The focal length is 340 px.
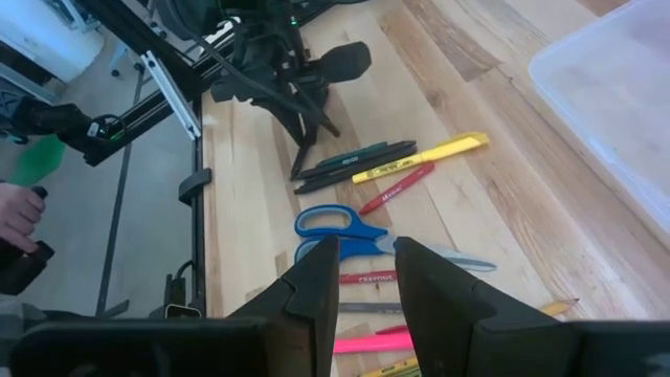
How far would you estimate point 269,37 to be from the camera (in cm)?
31.9

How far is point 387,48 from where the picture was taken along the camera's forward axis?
445 mm

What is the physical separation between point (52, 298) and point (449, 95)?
257.9cm

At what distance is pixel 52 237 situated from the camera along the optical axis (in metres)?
2.392

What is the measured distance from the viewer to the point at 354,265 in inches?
12.81

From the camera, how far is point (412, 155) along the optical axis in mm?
343

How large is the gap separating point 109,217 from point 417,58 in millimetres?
2346

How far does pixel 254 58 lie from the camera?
1.050 ft

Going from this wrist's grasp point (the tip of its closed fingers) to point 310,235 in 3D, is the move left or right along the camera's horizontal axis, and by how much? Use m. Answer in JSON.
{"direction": "left", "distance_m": 0.036}

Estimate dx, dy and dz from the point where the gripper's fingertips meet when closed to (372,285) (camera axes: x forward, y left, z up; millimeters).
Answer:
(200, -23, -67)

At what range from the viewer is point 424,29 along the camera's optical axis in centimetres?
43.1

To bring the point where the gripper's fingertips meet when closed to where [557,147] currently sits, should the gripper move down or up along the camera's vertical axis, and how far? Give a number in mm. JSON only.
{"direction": "up", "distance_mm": 56}

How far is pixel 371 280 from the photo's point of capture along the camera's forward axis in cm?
30.9

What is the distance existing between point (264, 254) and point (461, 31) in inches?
13.61

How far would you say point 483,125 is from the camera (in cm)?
33.2

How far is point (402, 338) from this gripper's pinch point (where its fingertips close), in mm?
192

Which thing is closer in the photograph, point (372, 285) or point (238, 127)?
point (372, 285)

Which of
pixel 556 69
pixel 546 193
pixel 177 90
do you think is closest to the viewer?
pixel 546 193

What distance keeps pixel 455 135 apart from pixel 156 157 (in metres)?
2.287

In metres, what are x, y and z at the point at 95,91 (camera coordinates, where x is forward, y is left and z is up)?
(3.291, 2.333, 0.966)

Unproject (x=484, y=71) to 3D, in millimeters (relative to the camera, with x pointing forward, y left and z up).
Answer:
(360, -158, 126)

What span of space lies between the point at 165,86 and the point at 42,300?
2.323 m

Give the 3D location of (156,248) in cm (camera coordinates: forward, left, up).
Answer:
(179.5, 94.5, -30.6)

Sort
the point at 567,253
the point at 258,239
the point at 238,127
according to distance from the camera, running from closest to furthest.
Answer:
the point at 567,253
the point at 258,239
the point at 238,127

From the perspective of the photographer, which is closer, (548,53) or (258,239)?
(548,53)

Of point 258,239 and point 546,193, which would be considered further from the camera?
point 258,239

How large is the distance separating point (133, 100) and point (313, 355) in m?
3.296
